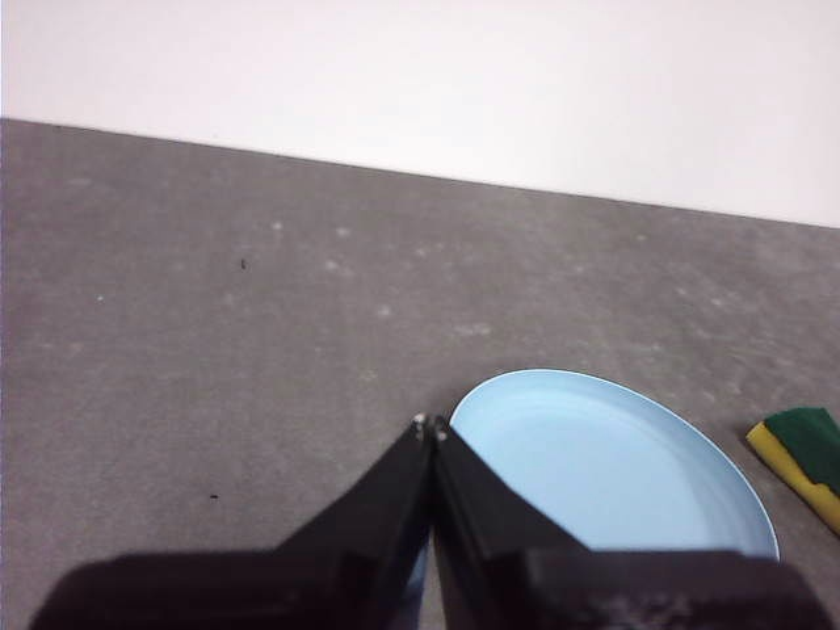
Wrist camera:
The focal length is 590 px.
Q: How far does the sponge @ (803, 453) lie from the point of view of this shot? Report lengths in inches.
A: 16.7
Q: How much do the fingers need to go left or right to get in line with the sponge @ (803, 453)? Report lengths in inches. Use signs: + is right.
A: 10.4
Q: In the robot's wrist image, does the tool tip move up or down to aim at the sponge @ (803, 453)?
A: down
